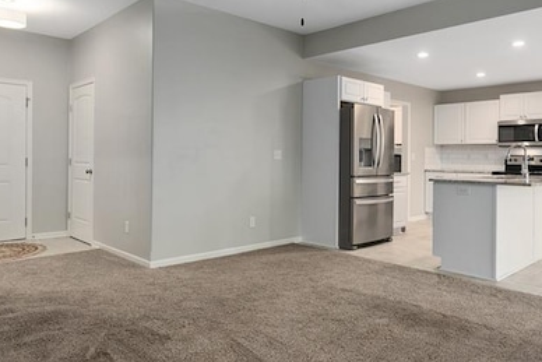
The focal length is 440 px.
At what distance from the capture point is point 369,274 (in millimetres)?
4326

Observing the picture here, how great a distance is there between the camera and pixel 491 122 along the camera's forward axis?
752 cm

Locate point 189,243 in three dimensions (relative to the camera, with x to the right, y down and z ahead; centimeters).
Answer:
(-85, 66, 491)

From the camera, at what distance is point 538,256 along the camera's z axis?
4750 mm

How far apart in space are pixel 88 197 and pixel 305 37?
3.52 metres

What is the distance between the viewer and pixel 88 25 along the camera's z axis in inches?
225

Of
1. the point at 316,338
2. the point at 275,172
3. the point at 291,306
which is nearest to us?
the point at 316,338

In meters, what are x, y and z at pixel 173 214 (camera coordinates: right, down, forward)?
(-0.99, 0.34, 4.76)

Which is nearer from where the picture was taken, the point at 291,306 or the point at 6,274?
the point at 291,306

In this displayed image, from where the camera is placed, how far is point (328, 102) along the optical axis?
5517mm

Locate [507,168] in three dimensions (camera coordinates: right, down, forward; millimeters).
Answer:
(4198, -222, 7555)

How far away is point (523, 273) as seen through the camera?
431 centimetres

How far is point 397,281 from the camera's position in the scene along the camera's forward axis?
13.4ft

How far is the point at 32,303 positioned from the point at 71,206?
2.98 meters

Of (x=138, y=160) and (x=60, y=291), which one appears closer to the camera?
(x=60, y=291)

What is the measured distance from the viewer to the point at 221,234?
16.9 feet

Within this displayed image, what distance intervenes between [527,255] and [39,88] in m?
6.37

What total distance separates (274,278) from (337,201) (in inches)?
63.7

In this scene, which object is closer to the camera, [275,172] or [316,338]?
[316,338]

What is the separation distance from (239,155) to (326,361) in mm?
3089

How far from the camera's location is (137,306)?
11.6 feet

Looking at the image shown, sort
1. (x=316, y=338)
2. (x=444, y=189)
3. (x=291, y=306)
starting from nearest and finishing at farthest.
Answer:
(x=316, y=338) < (x=291, y=306) < (x=444, y=189)

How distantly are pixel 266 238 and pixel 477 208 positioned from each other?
2.54m
